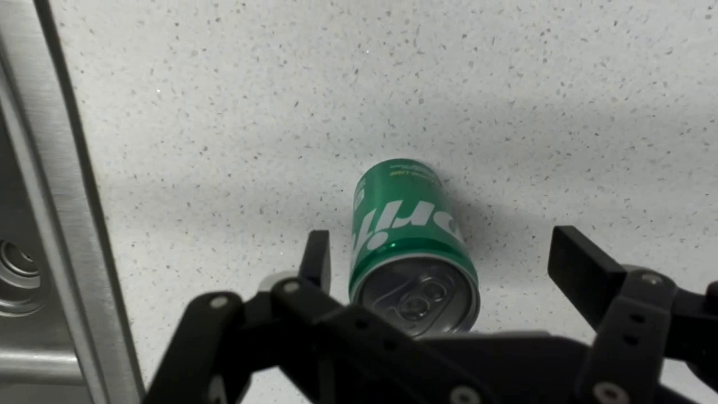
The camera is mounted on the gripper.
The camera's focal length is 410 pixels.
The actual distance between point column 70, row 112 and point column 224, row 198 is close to 10.1 centimeters.
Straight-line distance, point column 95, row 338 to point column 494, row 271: 30.4 centimeters.
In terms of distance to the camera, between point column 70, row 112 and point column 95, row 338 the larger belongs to point column 95, row 338.
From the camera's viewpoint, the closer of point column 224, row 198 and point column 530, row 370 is point column 530, row 370.
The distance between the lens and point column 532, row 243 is 27.8 centimeters.
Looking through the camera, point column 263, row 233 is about 27.8 centimeters away.
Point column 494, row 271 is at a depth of 28.8 centimeters.
